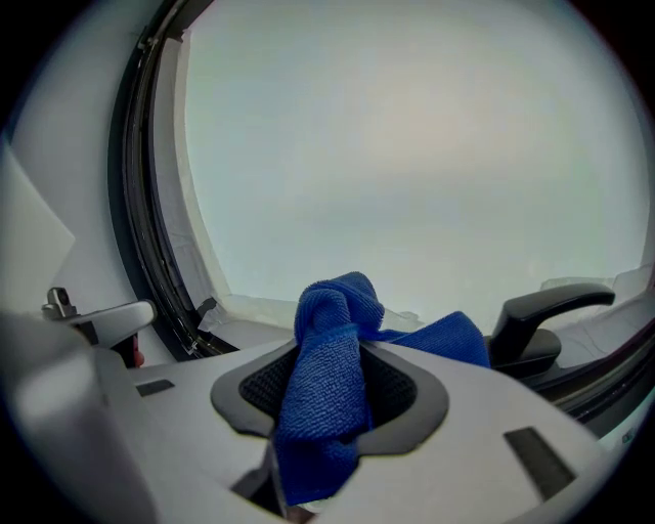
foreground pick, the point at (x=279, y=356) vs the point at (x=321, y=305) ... point at (x=279, y=356)
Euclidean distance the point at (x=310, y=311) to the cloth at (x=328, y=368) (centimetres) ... 3.6
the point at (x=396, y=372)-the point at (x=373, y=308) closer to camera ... point at (x=396, y=372)
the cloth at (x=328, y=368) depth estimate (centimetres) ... 7.7
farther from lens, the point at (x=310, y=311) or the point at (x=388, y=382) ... point at (x=310, y=311)
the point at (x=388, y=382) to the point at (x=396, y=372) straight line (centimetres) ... 1.2
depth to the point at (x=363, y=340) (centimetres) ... 9.5
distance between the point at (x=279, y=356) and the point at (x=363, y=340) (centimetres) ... 5.4
